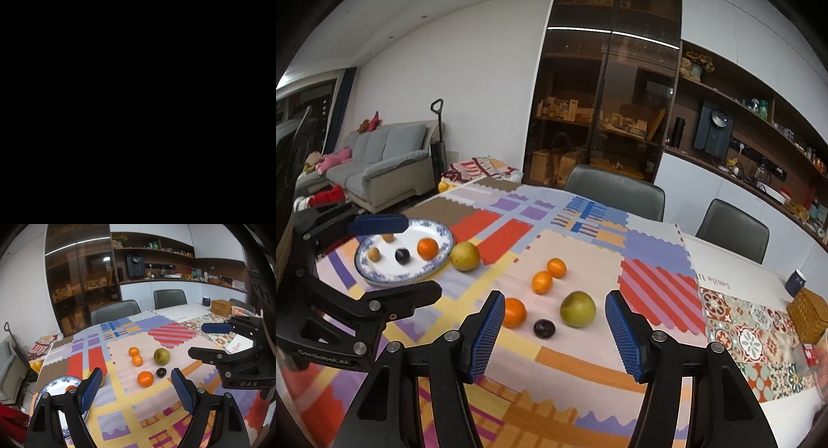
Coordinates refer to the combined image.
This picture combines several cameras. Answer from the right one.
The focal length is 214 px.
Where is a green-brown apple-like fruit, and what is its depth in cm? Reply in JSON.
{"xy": [577, 308], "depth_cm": 25.6}
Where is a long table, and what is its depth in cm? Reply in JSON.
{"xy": [735, 272], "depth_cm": 46.3}
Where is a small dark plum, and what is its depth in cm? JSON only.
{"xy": [544, 329], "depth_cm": 24.3}
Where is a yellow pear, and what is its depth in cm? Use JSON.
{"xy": [464, 256], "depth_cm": 30.8}
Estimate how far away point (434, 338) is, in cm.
21.5
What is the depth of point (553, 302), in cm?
31.0
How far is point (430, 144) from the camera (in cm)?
158.9
